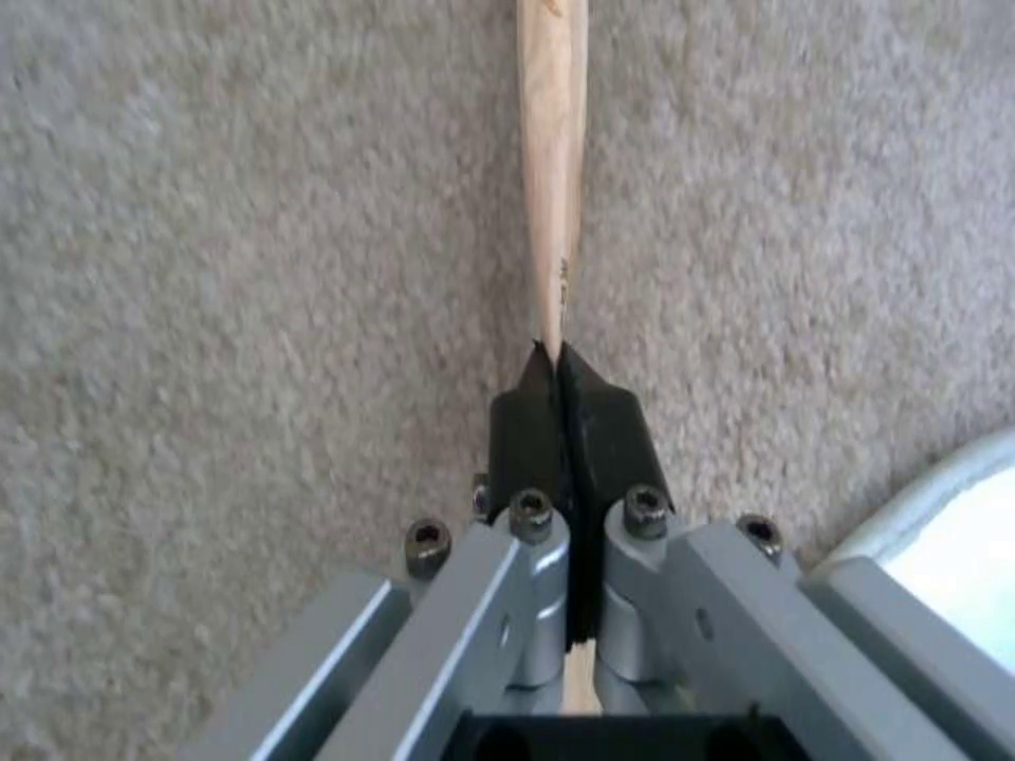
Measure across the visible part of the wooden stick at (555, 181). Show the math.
True size ≈ 1.5 cm
Edge pixels: (524, 181), (580, 181)
Apparent size = 580 - 524 = 56 px
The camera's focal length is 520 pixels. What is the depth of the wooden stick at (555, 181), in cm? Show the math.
Depth = focal length * true size / apparent size = 520 * 1.5 / 56 = 13.9 cm
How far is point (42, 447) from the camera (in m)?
0.101
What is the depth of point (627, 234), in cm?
14.7
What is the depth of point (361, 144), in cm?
12.4
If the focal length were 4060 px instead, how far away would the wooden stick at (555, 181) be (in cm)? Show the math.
Depth = focal length * true size / apparent size = 4060 * 1.5 / 56 = 108.8 cm
